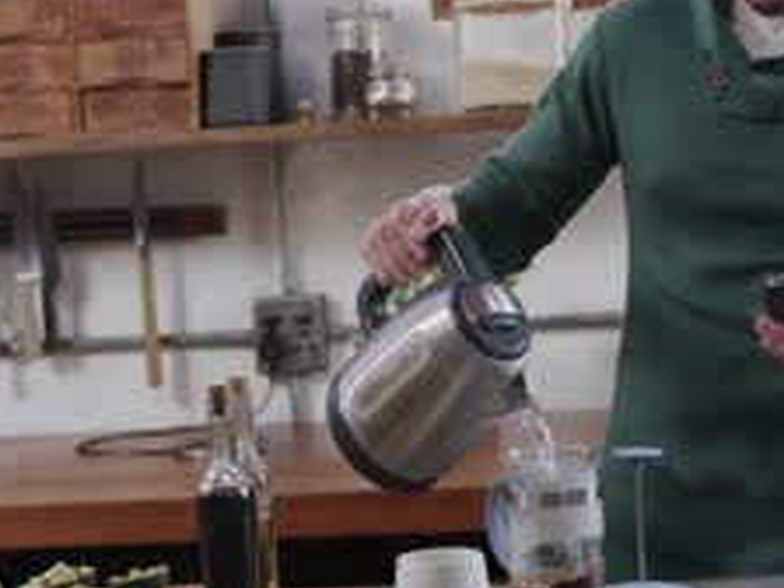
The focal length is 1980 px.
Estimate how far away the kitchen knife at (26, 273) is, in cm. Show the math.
Opposite edges: (23, 167), (30, 358)
True size across the view ≈ 34.7 cm
Apparent size = √((30 − 23)² + (358 − 167)²) = 191 px
Depth = focal length × true size ÷ apparent size = 1980 × 34.7 ÷ 191 = 359.7 cm
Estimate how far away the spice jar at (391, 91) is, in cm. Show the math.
Opposite edges: (364, 92), (418, 92)
True size across the view ≈ 9.3 cm
Apparent size = 418 − 364 = 54 px
Depth = focal length × true size ÷ apparent size = 1980 × 9.3 ÷ 54 = 341.0 cm
